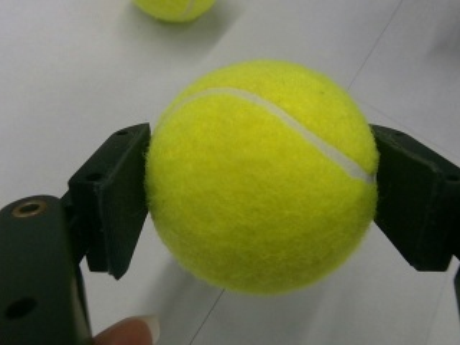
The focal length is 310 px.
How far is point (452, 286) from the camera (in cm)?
15.7
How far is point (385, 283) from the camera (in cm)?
15.4
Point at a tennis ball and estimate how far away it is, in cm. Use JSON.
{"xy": [259, 180], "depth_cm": 7.7}
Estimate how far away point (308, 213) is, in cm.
7.9
